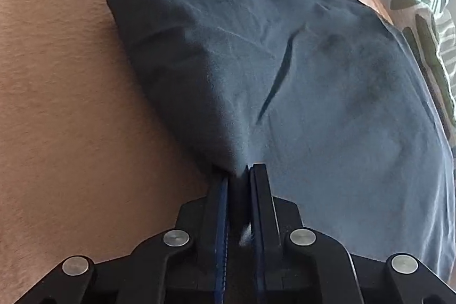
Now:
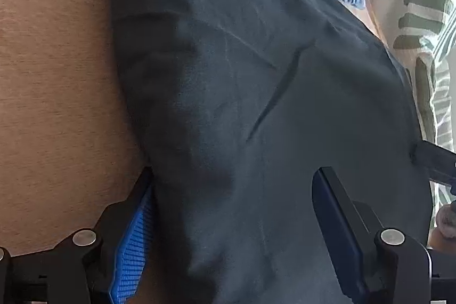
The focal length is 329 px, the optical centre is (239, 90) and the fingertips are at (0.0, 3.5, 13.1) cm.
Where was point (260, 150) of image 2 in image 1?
[269, 132]
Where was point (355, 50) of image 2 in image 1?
[347, 24]
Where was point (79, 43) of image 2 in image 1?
[98, 79]
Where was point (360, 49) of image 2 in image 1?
[351, 22]
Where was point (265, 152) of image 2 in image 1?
[274, 133]
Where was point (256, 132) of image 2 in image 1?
[263, 116]
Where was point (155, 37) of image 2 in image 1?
[167, 51]
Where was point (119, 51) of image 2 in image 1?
[139, 72]
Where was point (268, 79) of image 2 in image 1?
[269, 67]
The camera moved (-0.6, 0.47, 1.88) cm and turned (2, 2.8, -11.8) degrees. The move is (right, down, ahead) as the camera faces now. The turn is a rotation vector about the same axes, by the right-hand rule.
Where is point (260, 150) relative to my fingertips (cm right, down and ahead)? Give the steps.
Match in image 1: (269, 132)
Lens distortion: too large to triangulate
Estimated depth ~ 12.8 cm
Right of the camera = (x - centre x) * depth / focal length = (260 - 239) * 12.8 / 329 = 0.8 cm
Down from the camera = (y - centre y) * depth / focal length = (150 - 90) * 12.8 / 329 = 2.3 cm
From the fingertips = (right, down, depth) - fingertips = (0.8, 2.3, 12.8) - (0.0, 3.5, 13.1) = (0.8, -1.2, -0.3) cm
Between the fingers? maybe
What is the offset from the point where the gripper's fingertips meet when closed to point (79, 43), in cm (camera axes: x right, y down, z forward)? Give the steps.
Match in image 1: (98, 79)
Lens distortion: too large to triangulate
Estimated depth ~ 11.7 cm
Right of the camera ~ -6.3 cm
Down from the camera ~ -1.8 cm
From the fingertips = (right, down, depth) - fingertips = (-6.3, -1.8, 11.7) - (0.0, 3.5, 13.1) = (-6.3, -5.3, -1.4) cm
Between the fingers? no
